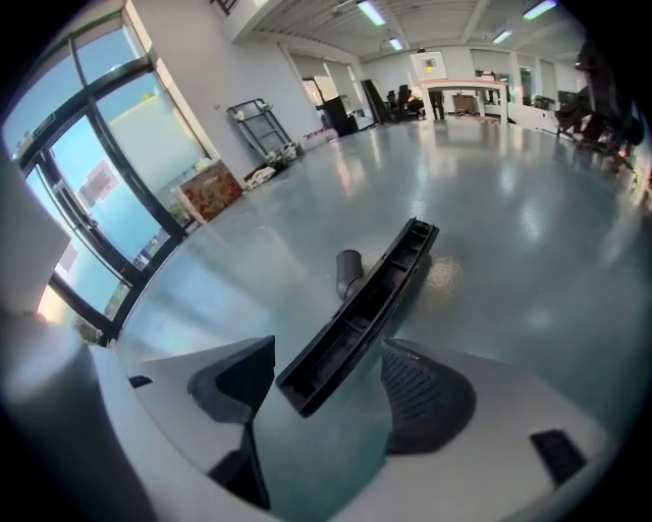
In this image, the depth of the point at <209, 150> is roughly 1448 mm.
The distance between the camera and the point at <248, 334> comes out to 260 mm.
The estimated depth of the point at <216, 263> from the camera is 548 mm.
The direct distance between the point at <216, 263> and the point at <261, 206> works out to 439 mm.
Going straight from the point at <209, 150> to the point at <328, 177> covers 2022 mm.
